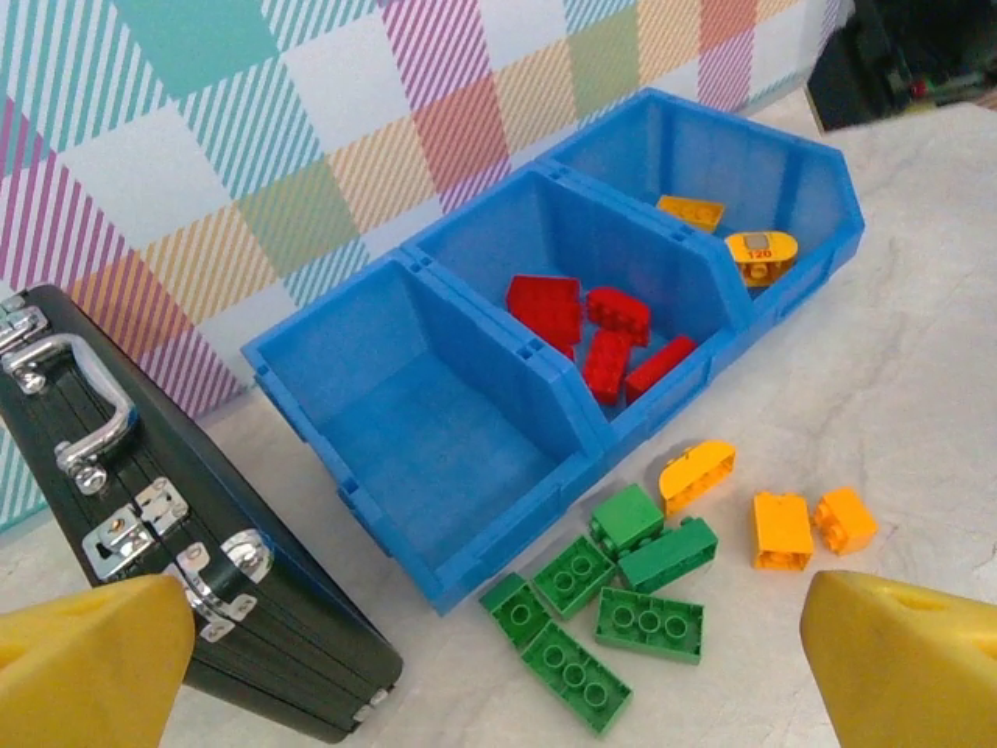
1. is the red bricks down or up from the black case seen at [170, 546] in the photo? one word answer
Up.
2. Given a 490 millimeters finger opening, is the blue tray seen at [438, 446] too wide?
No.
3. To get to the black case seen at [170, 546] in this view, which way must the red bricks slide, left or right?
Left.
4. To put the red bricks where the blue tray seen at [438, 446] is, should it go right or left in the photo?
Left.
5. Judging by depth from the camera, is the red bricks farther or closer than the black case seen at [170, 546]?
Farther.
